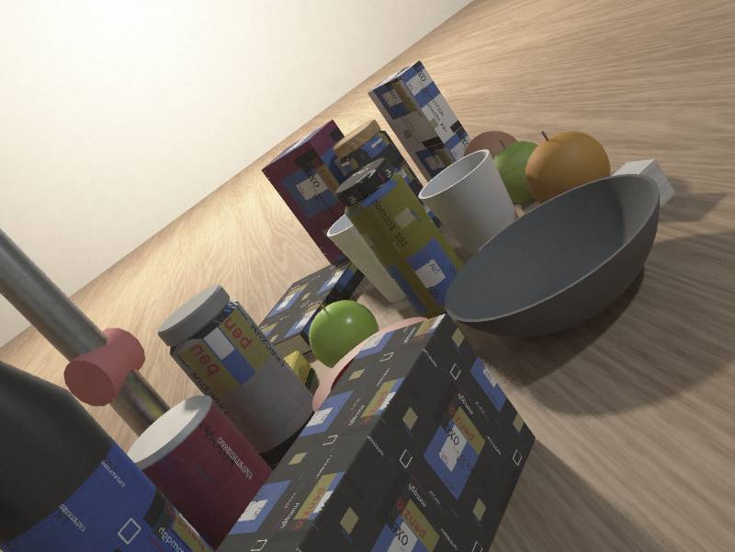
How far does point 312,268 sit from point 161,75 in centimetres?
290.0

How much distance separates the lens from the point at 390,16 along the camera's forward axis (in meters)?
3.891

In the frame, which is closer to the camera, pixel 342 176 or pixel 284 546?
pixel 284 546

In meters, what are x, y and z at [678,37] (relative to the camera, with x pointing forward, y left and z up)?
(1.001, -0.403, 0.309)

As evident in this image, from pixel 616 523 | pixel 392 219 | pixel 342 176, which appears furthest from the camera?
pixel 342 176

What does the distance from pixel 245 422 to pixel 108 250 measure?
348.5 cm

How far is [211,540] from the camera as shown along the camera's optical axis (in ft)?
1.701

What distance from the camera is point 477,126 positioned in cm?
130.2

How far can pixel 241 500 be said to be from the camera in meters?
0.518

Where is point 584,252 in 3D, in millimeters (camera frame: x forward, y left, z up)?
(610, -172, 19)

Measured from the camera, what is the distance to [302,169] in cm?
96.1

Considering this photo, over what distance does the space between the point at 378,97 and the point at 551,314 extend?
53.6 cm

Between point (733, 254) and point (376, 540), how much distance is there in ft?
0.993

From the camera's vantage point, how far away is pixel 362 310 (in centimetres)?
70.9

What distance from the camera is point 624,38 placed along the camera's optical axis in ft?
3.883

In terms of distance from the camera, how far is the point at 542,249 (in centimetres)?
63.1

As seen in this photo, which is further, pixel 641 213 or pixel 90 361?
pixel 90 361
